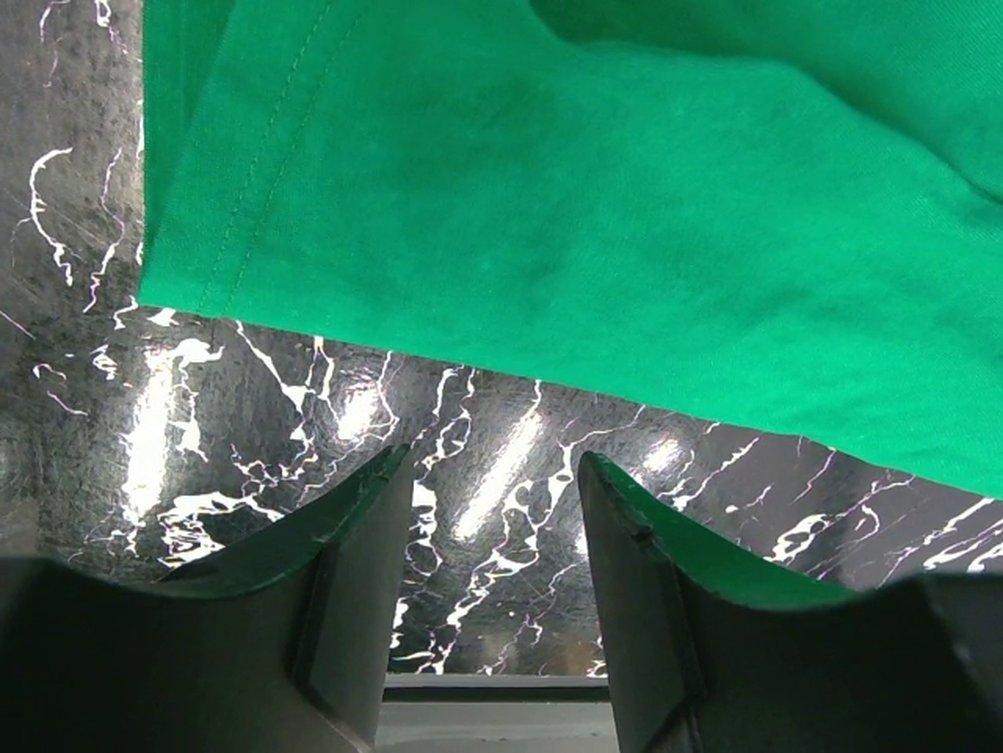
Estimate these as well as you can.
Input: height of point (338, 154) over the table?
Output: 20 millimetres.
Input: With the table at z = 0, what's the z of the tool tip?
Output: 62 millimetres.
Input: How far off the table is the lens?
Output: 156 millimetres.
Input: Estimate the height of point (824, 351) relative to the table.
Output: 19 millimetres.
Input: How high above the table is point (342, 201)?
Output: 21 millimetres.
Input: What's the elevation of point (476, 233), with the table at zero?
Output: 18 millimetres.
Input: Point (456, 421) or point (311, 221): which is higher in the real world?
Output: Point (311, 221).
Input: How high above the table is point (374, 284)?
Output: 19 millimetres.
